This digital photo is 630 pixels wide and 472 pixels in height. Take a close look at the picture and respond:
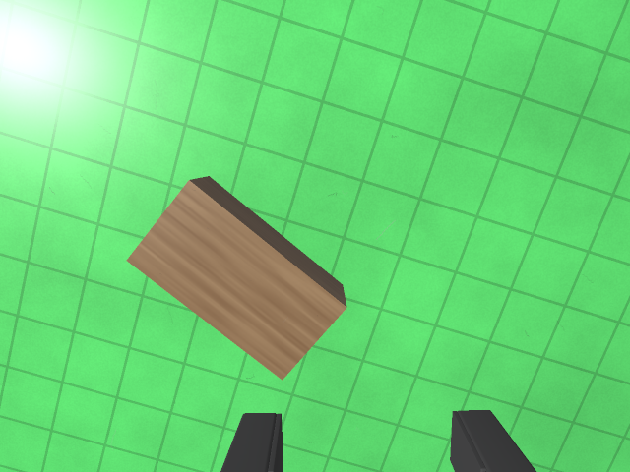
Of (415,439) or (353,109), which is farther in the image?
(415,439)

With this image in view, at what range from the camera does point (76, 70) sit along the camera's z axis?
183 millimetres

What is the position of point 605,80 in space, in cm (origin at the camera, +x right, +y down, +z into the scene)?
(11.8, -6.3, 18.2)

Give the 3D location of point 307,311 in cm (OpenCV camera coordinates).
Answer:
(-0.3, 2.8, 16.9)

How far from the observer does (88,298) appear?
20.0 cm

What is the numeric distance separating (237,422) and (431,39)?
18.8 centimetres

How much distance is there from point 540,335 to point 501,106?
4.05 inches

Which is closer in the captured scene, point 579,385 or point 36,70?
point 36,70

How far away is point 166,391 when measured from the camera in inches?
8.19

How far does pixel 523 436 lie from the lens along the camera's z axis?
0.211m

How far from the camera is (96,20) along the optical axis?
0.179 meters

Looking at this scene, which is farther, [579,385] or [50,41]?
[579,385]

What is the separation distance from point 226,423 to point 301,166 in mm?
124

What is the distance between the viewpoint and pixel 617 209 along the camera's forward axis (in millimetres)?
192

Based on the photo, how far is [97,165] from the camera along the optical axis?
190 millimetres

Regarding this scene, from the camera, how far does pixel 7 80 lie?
184mm

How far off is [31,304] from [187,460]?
0.102 m
